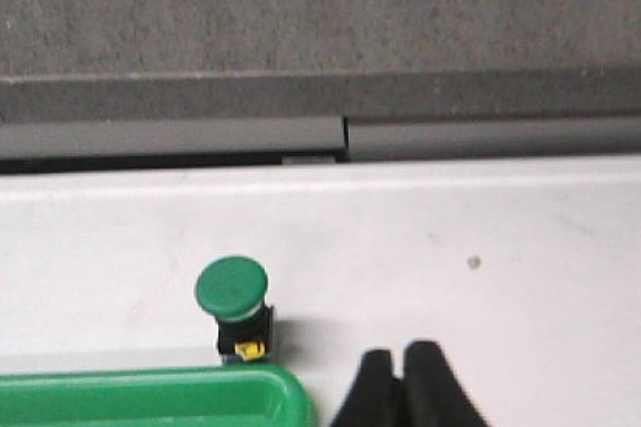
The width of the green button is 3.6 centimeters.
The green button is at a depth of 40.7 centimeters.
